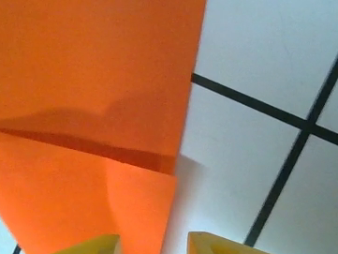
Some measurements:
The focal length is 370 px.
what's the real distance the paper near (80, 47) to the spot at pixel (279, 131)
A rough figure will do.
99 millimeters.
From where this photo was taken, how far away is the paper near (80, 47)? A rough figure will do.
176 millimeters.
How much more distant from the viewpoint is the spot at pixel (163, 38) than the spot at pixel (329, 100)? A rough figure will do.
23 millimeters.
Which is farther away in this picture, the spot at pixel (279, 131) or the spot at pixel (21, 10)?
The spot at pixel (21, 10).
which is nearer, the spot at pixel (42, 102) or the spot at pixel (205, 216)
The spot at pixel (205, 216).
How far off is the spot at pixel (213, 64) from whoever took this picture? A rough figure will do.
158 millimeters.
